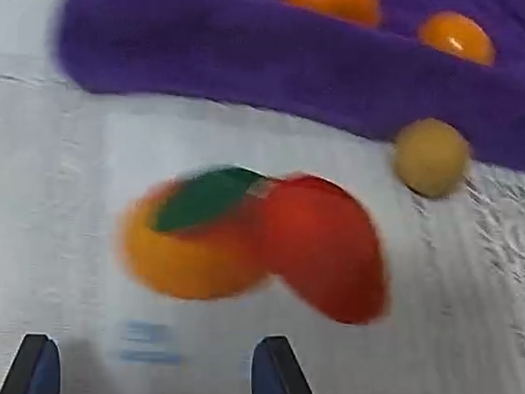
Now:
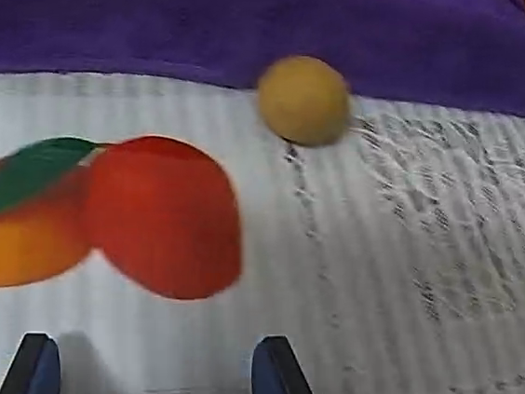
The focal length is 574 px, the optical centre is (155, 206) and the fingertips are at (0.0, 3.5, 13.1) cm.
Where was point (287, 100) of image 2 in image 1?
[428, 158]
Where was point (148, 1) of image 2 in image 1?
[314, 51]
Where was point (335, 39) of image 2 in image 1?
[455, 106]
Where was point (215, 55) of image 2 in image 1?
[361, 108]
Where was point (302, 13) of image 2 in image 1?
[439, 81]
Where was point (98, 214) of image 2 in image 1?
[273, 241]
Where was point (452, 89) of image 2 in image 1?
out of view
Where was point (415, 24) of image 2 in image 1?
[521, 102]
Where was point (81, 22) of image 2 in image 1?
[246, 58]
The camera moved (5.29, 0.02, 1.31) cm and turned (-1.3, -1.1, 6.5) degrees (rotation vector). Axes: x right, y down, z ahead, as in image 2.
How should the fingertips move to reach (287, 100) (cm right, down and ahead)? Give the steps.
Same point in image 1: (428, 158)
Lens distortion: too large to triangulate
Depth: about 15.9 cm
Right of the camera: about 3.8 cm
Down from the camera: about -3.0 cm
Offset = (right, down, depth) - fingertips = (3.8, -3.0, 15.9) - (0.0, 3.5, 13.1) = (3.8, -6.5, 2.8) cm
Between the fingers? no
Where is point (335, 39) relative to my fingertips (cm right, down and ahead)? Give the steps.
Same point in image 1: (455, 106)
Lens distortion: too large to triangulate
Depth: about 17.5 cm
Right of the camera: about 5.9 cm
Down from the camera: about -5.4 cm
Offset = (right, down, depth) - fingertips = (5.9, -5.4, 17.5) - (0.0, 3.5, 13.1) = (5.9, -8.9, 4.4) cm
Between the fingers? no
